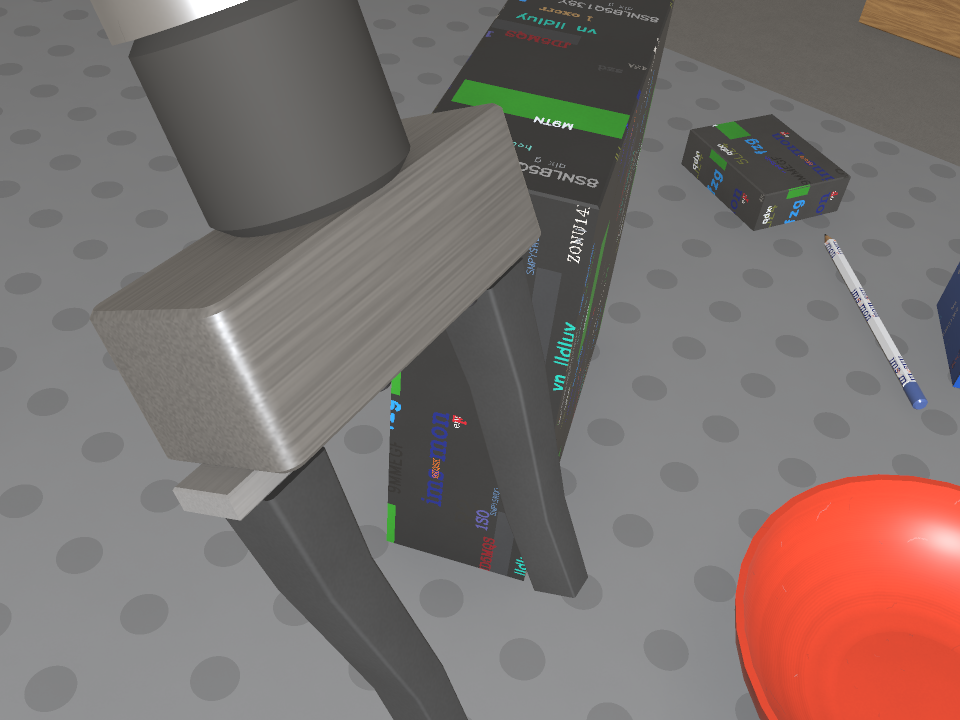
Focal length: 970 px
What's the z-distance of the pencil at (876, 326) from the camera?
54.4 cm
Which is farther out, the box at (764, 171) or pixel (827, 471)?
the box at (764, 171)
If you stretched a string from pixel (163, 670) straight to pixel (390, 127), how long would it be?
26.3 cm
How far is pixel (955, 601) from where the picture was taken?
41.1 cm
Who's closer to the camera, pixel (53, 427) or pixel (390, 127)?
pixel (390, 127)
